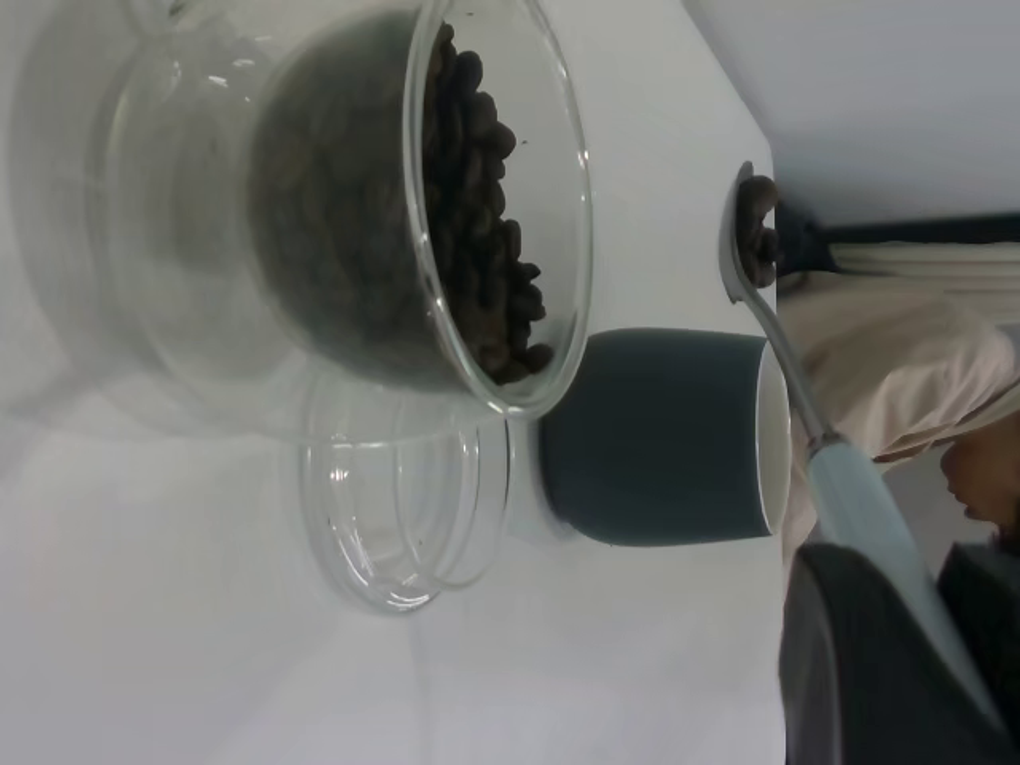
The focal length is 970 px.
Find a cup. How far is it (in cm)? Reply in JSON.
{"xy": [663, 450], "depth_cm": 37.7}
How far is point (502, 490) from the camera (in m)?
0.37
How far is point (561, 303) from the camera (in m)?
0.23
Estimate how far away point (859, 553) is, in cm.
12.1
